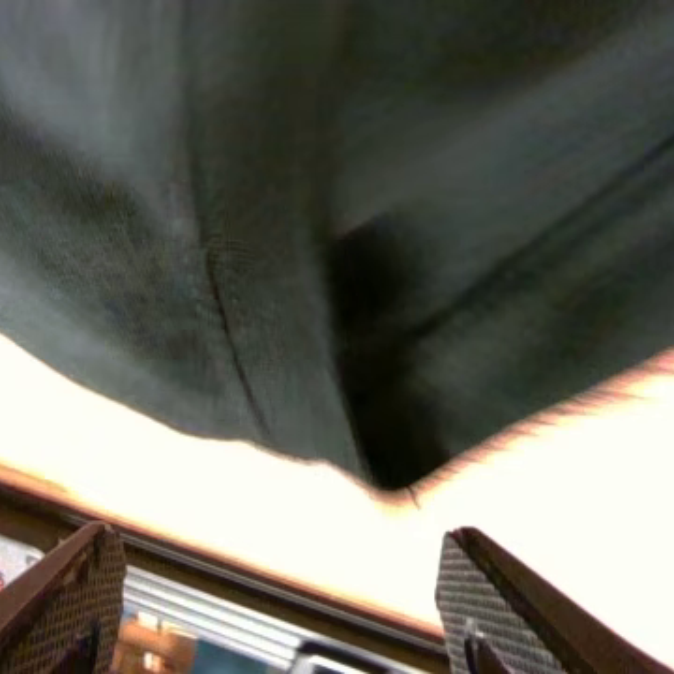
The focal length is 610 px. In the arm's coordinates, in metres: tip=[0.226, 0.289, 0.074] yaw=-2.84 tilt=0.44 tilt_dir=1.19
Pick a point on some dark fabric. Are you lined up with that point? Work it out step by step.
Dark fabric: at (336, 221)
Spot straight below the gripper: (372, 258)
Error right in the picture ≈ -0.011 m
Error up in the picture ≈ 0.010 m
Picture right, in the arm's axes = (cos(yaw), sin(yaw)) = (cos(-2.84), sin(-2.84)) = (-0.955, -0.297)
Picture up, in the arm's axes = (-sin(yaw), cos(yaw)) = (0.297, -0.955)
Move = error right × picture right + error up × picture up = -0.011 × (-0.955, -0.297) + 0.010 × (0.297, -0.955) = (0.013, -0.006) m
Target = tip + move = (0.226, 0.289) + (0.013, -0.006) = (0.239, 0.283) m
Length of the move = √(0.013² + (-0.006)²) = 0.014 m
Lined up (within 0.02 m)? 0.014 < 0.02, so yes
